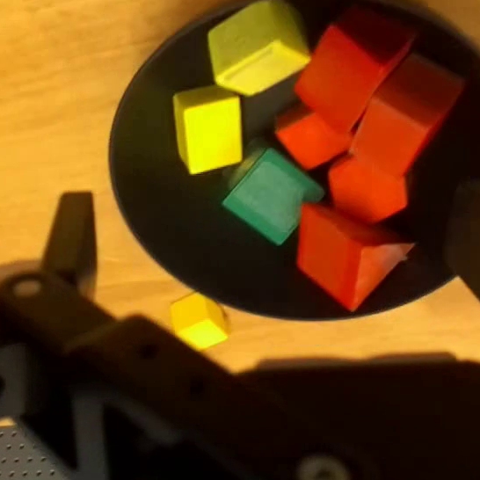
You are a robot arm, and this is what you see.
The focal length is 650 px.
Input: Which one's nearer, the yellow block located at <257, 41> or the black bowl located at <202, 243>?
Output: Pretty sure it's the yellow block.
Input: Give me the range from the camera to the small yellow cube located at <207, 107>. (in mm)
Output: About 290 mm from the camera.
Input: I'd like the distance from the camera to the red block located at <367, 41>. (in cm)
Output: Approximately 25.9 cm.
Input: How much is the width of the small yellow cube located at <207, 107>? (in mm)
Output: About 30 mm, judging by the image.
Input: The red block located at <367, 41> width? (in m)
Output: Just about 0.030 m.
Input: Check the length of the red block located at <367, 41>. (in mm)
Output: It measures roughly 47 mm.
